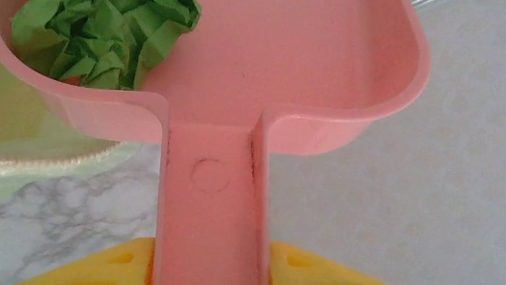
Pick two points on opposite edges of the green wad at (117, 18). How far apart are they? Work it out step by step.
Real size ~ 5.0 cm
Edges: (27, 2), (190, 31)
Apparent size = sqrt((190 - 27)**2 + (31 - 2)**2) = 166 px
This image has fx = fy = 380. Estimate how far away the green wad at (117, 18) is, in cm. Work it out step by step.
Depth = focal length * real size / apparent size = 380 * 5.0 / 166 = 11.4 cm
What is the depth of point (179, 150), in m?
0.091
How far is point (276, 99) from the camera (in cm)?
13.9
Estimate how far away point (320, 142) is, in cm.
11.3
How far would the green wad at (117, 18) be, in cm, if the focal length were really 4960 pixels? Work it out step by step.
Depth = focal length * real size / apparent size = 4960 * 5.0 / 166 = 149.4 cm
